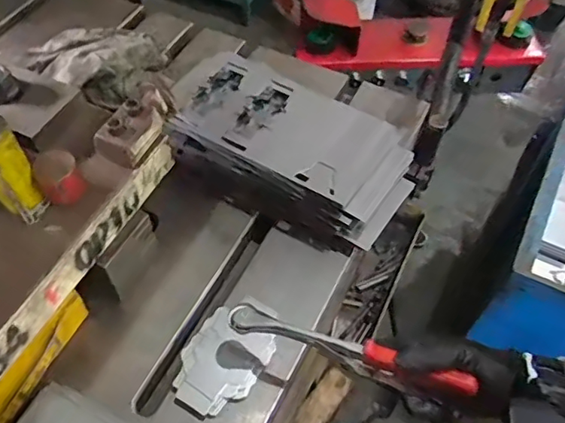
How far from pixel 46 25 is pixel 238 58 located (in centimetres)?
39.6

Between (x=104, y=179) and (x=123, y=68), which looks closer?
(x=104, y=179)

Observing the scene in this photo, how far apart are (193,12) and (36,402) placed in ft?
7.86

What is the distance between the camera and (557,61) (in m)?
1.51

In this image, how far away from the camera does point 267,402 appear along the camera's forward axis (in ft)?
1.79

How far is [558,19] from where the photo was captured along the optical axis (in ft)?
5.19

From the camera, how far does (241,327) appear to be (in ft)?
1.64

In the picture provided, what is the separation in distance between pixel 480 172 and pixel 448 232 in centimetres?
24.7

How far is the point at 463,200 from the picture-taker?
196.1cm

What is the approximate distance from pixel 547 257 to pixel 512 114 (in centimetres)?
42.6

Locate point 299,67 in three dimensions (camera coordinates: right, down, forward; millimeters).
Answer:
(27, -227, 856)

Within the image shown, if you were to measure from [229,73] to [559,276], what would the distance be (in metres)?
1.09

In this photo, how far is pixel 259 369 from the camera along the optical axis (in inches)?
21.76

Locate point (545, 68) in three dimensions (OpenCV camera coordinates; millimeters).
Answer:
(742, -405, 1551)

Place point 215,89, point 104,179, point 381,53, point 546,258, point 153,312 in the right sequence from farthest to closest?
point 546,258 → point 381,53 → point 215,89 → point 153,312 → point 104,179

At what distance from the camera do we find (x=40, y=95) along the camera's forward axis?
22.67 inches

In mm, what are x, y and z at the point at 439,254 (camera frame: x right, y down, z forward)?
(552, 151, 1915)

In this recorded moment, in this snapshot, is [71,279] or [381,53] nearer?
[71,279]

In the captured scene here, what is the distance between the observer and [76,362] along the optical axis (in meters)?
0.56

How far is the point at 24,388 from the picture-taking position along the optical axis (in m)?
0.51

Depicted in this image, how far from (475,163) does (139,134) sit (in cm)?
148.6

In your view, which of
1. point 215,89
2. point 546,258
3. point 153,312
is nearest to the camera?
point 153,312
